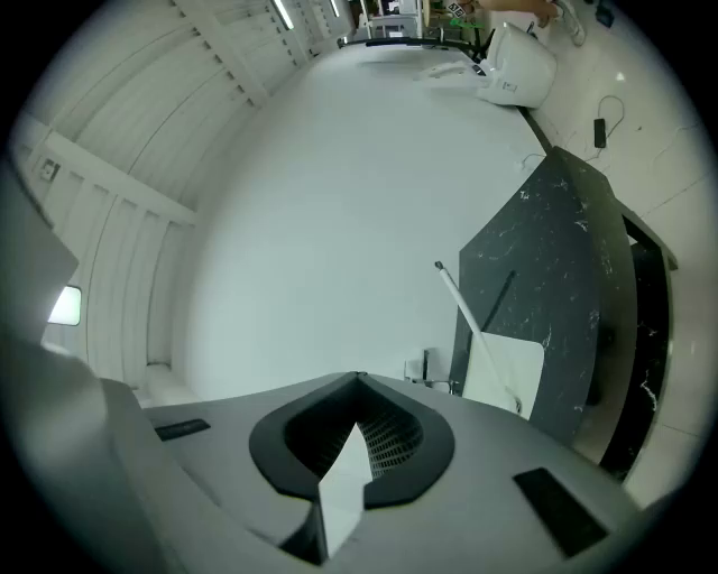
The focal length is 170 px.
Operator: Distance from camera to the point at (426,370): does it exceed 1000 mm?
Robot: No.
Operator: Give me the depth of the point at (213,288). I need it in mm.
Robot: 852 mm, roughly.
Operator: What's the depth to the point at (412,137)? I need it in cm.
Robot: 75.1 cm from the camera.
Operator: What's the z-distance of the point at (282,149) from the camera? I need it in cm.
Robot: I'd say 90.0 cm.
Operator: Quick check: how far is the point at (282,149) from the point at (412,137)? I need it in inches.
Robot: Looks like 32.8 in.
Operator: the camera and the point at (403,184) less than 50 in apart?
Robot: Yes.
